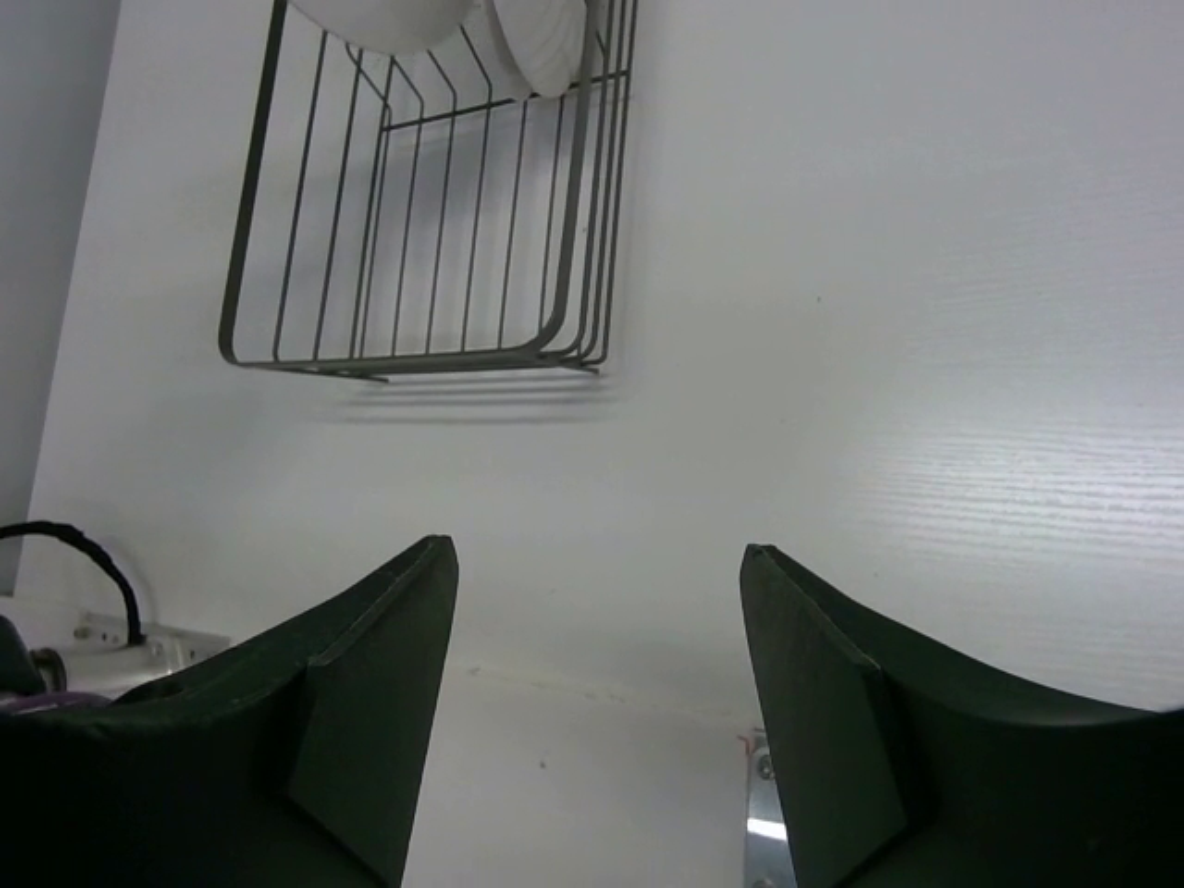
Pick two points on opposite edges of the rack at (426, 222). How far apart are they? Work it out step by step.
True size ≈ 25.0 cm
Opposite edges: (246, 167), (620, 200)
Apparent size = √((620 − 246)² + (200 − 167)²) = 375 px
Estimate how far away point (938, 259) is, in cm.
38.4
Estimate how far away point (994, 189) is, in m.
0.377
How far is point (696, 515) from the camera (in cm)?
42.2
